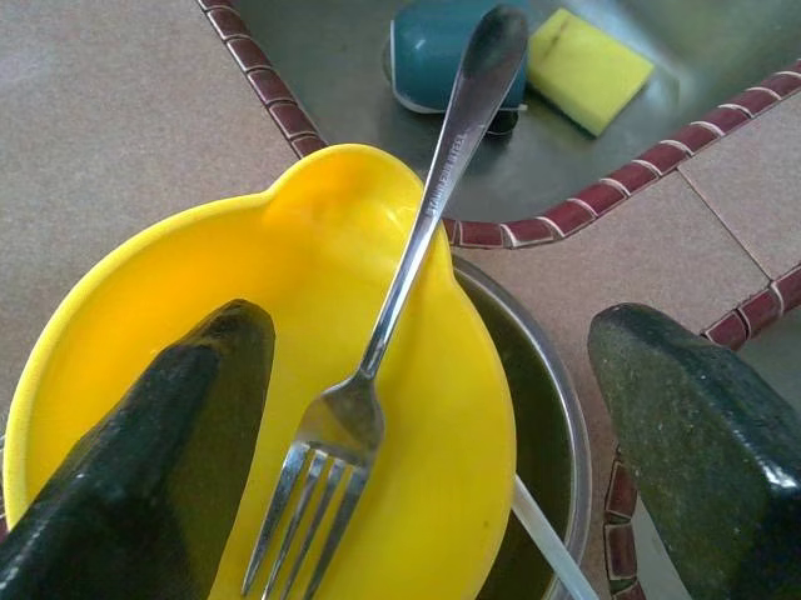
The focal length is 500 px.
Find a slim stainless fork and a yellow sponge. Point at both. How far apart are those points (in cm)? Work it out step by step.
Slim stainless fork: at (334, 444), depth ~ 13.4 cm
Yellow sponge: at (582, 69), depth ~ 40.8 cm
Difference in the image plane ~ 27.7 cm
Depth difference = 40.8 - 13.4 = 27.4 cm
Total distance = sqrt(difference in the image plane**2 + depth difference**2) = sqrt(27.7**2 + 27.4**2) = 39.0 cm
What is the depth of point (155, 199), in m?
0.203
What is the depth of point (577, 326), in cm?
20.1
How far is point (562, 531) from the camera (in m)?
0.160
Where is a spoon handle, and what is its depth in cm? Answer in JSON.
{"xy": [493, 55], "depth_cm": 14.6}
